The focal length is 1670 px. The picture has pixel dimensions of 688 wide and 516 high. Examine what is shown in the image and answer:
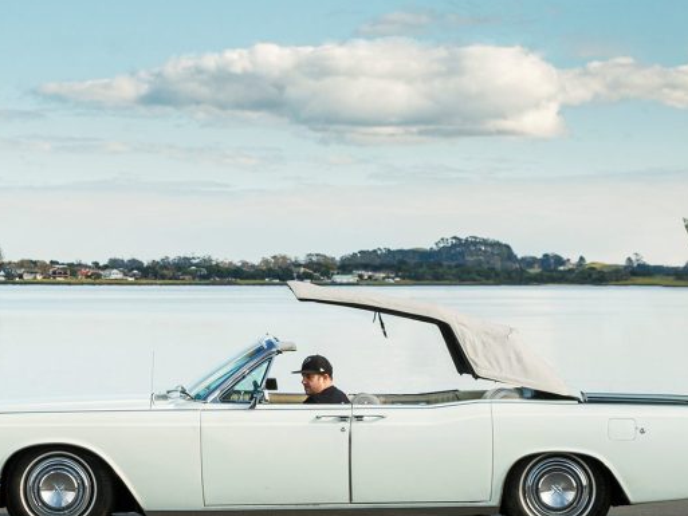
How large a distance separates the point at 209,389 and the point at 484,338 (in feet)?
6.47

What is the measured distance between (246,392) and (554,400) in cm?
214

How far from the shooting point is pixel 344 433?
1117 cm

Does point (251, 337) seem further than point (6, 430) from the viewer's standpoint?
Yes

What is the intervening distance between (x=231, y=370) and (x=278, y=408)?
49 centimetres

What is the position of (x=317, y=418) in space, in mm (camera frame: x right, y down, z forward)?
(-180, 1085, 11232)

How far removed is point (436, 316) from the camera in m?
11.6

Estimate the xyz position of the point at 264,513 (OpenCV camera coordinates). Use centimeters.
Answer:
(-53, 172, 1122)

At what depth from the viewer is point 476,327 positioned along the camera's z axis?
11837mm

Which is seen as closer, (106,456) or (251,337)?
(106,456)

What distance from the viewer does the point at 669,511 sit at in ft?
43.6

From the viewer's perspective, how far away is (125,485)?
37.0ft

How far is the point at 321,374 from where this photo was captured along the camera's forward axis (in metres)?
11.6

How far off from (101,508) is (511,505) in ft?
9.11

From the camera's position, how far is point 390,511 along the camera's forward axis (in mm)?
11271

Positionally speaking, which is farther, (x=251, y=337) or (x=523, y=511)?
(x=251, y=337)

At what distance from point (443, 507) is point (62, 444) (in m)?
2.61

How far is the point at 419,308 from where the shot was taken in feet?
38.4

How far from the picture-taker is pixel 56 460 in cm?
1136

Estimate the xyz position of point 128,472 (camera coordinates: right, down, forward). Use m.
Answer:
(-1.45, 1.44, 11.22)

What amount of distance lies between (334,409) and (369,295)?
3.19 feet
